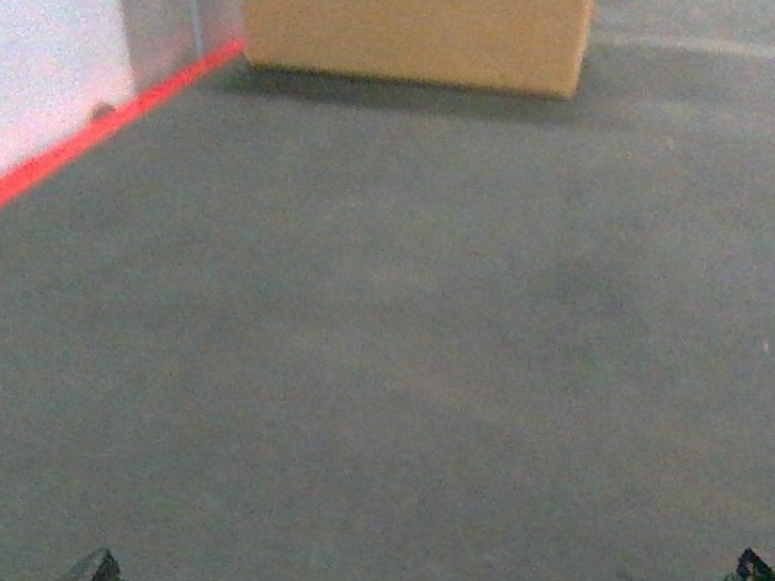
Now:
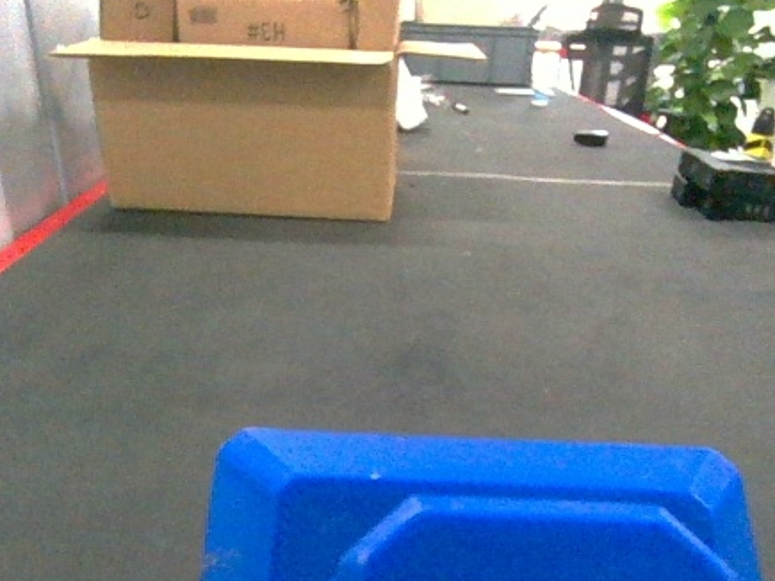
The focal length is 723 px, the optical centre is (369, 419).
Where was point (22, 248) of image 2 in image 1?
[141, 107]
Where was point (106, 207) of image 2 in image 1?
[242, 64]
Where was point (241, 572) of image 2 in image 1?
moved
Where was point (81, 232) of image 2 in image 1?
[207, 92]
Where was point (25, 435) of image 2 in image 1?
[88, 334]
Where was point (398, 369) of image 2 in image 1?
[559, 293]
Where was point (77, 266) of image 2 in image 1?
[196, 131]
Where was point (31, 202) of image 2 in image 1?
[159, 51]
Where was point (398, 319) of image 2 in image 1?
[567, 225]
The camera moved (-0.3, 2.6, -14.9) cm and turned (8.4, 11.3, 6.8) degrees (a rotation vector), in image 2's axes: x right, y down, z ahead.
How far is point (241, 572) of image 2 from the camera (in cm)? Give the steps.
Match in image 1: it moved, so can't triangulate
Estimated depth ~ 6.7 cm
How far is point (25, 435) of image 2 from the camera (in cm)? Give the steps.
Match in image 1: (88, 334)
Lens distortion: small
Corrected for the turn = (88, 334) rotated by (-8.4, -11.3, -6.8) degrees = (-94, 484)
Disparity in x = -94 - 25 = -119 px
Pixels from centre = -94 - 369 = -463 px
Depth = (focal length * move right - pixels from centre * move ahead) / disparity = (723 * (-0.3) - (-463) * (-14.9)) / (-119) = (-216.9 - 6898.7) / (-119) = -7115.6 / (-119) = 59.8 cm
